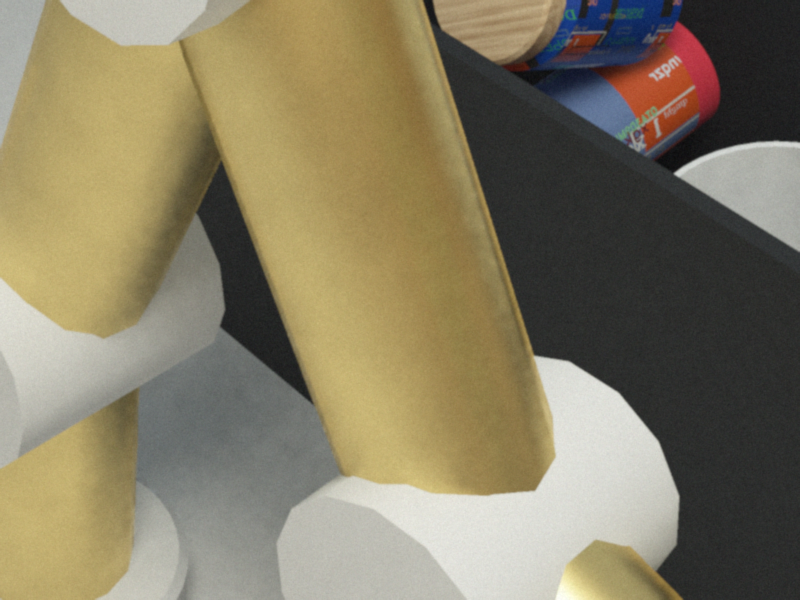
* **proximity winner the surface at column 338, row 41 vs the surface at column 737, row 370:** The surface at column 338, row 41
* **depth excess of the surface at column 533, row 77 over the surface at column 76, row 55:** 19.3in
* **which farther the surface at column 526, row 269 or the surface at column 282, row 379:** The surface at column 282, row 379
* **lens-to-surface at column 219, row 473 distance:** 28.0in
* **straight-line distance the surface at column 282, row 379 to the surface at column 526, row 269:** 7.7in
